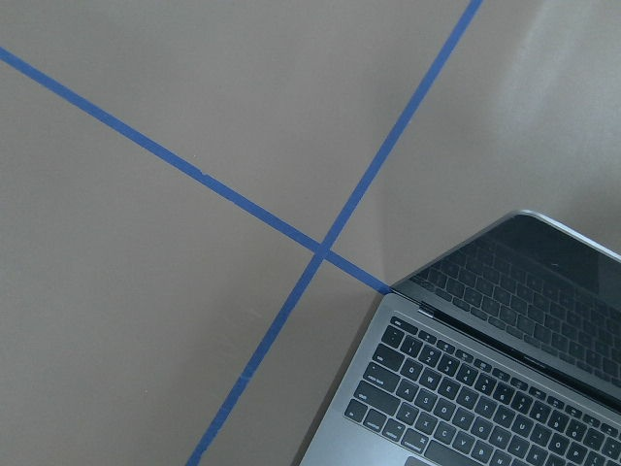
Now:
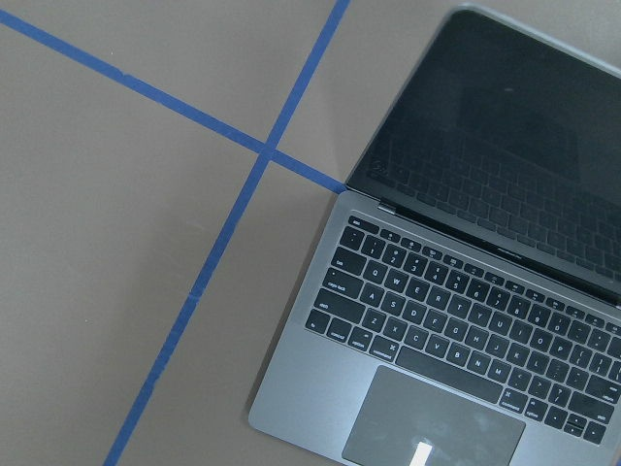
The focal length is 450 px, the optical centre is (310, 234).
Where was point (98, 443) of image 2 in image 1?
out of view
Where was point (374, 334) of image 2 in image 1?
[406, 427]
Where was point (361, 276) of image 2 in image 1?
[398, 372]
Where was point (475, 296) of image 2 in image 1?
[501, 399]
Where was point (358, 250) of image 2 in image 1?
[397, 348]
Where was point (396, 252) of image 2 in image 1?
[432, 353]
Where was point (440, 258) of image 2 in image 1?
[470, 361]
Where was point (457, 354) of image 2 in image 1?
[481, 452]
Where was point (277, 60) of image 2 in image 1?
[337, 173]
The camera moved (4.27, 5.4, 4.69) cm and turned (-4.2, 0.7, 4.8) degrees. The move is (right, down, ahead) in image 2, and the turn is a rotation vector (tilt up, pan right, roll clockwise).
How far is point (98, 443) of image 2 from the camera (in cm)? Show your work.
Same point in image 1: out of view, so can't triangulate
Estimated depth ≈ 38.2 cm
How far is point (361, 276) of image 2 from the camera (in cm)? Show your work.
Same point in image 1: (398, 372)
Lens distortion: small
Without the rotation = (398, 372) rotated by (4.2, -0.7, -4.8) degrees = (400, 329)
Shift in y = 329 - 276 = 53 px
Pixels from centre = 329 - 234 = 95 px
Depth = (focal length × move down - pixels from centre × move ahead) / shift = (450 × 5.4 - 95 × 4.69) / 53 = (2430 - 445.55) / 53 = 1984.45 / 53 = 37.4 cm
